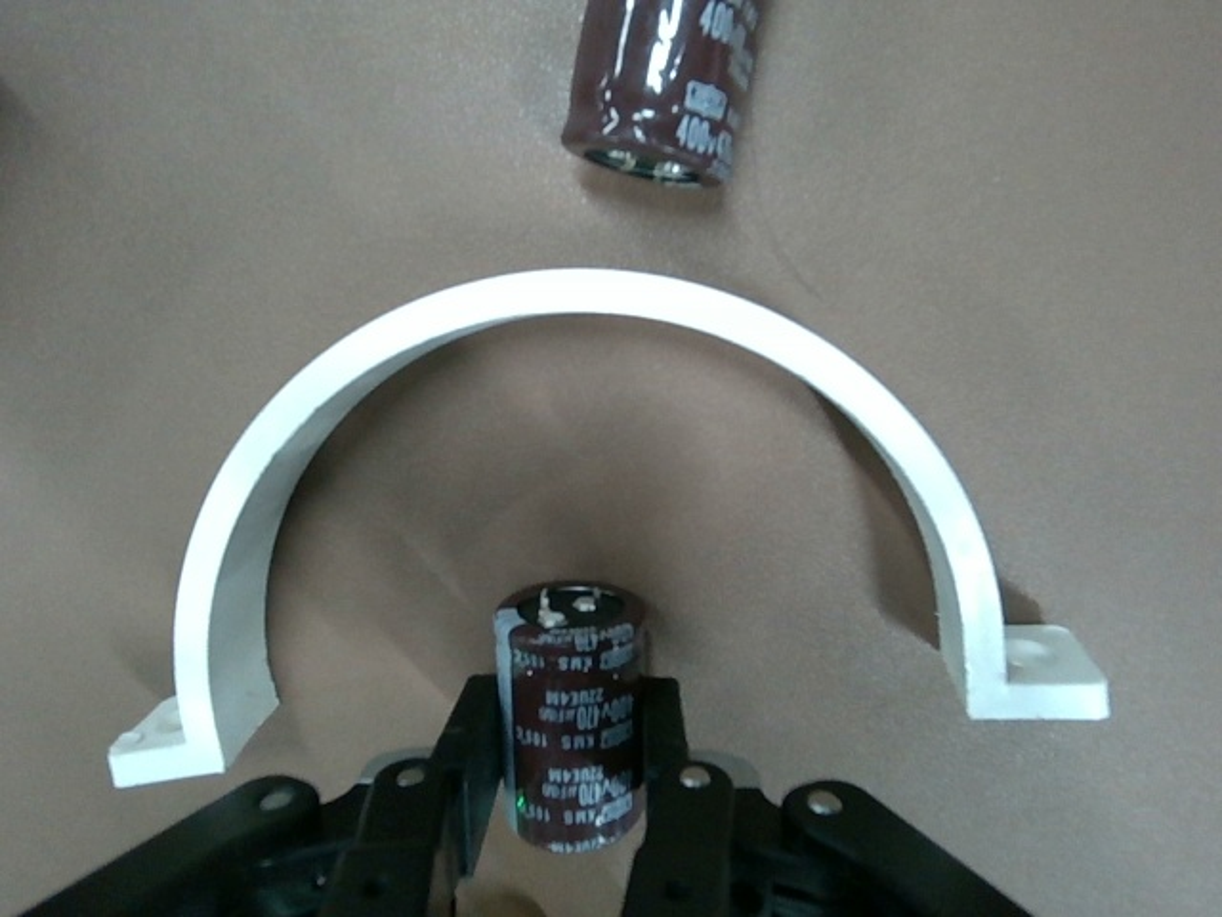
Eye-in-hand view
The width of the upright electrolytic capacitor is 2.6 cm.
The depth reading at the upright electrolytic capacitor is 13.7 cm.
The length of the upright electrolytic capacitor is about 5.2 cm.
